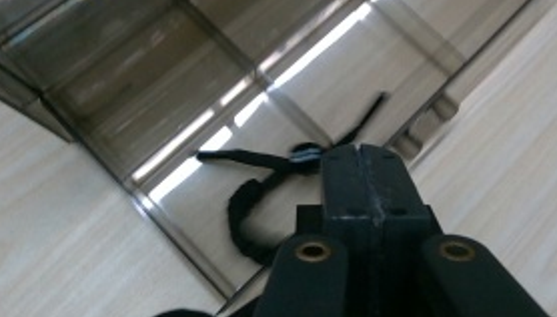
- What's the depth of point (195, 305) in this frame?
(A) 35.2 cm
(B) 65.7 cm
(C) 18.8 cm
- (C) 18.8 cm
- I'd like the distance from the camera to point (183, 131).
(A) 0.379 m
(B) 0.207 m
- (B) 0.207 m
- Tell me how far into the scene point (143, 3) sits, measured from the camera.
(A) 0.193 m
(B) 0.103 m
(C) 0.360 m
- (A) 0.193 m
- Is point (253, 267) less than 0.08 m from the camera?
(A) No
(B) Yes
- (A) No
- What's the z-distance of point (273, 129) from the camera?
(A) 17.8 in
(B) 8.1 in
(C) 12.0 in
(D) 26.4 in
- (B) 8.1 in
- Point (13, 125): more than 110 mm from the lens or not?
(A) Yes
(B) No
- (A) Yes
